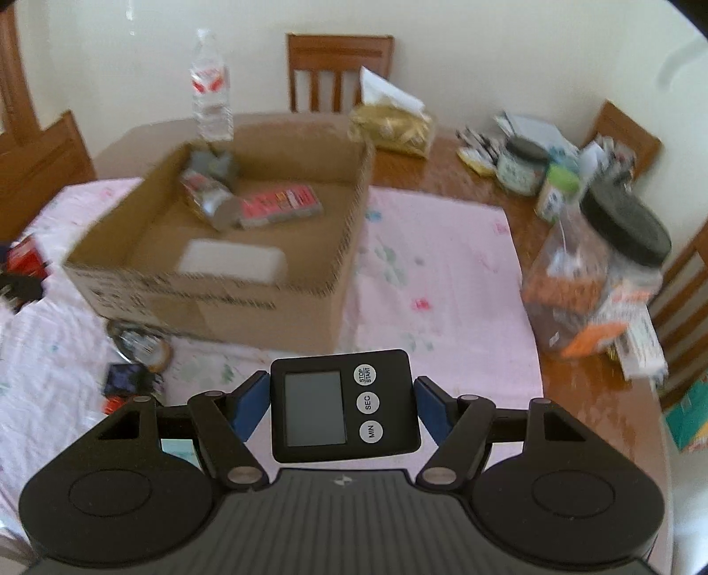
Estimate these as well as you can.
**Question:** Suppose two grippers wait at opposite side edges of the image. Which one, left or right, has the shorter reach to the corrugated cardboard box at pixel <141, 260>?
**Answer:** Left

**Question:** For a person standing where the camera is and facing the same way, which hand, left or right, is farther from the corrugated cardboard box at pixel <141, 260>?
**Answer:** Right

